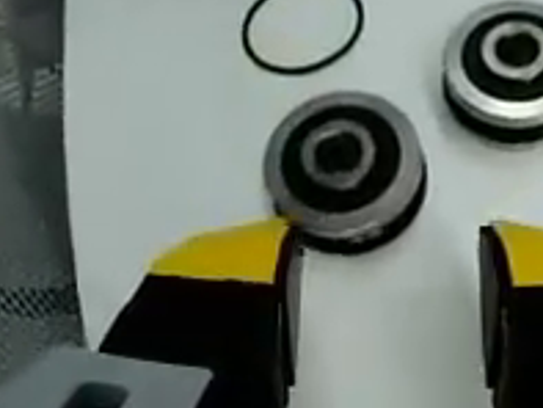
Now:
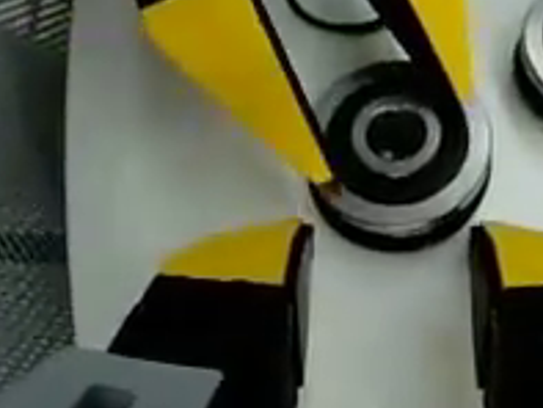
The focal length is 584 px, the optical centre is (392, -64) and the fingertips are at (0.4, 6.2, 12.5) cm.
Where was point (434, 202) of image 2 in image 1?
[376, 209]
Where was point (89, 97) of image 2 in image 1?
[83, 129]
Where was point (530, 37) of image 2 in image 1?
[450, 60]
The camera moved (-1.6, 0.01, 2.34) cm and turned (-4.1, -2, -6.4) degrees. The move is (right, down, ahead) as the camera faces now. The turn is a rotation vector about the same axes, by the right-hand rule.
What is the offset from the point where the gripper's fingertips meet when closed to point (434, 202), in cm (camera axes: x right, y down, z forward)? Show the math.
Same point in image 1: (376, 209)
Lens distortion: too large to triangulate
Estimated depth ≈ 11.3 cm
Right of the camera ≈ 0.9 cm
Down from the camera ≈ 5.6 cm
Offset = (right, down, depth) - fingertips = (0.9, 5.6, 11.3) - (0.4, 6.2, 12.5) = (0.5, -0.6, -1.2) cm
Would closing now pinch that exact spot? yes
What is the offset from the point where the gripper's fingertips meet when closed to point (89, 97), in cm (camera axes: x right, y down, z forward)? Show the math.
Same point in image 1: (83, 129)
Lens distortion: too large to triangulate
Estimated depth ≈ 15.2 cm
Right of the camera ≈ -9.0 cm
Down from the camera ≈ 4.8 cm
Offset = (right, down, depth) - fingertips = (-9.0, 4.8, 15.2) - (0.4, 6.2, 12.5) = (-9.4, -1.4, 2.7) cm
Would closing now pinch that exact spot? no
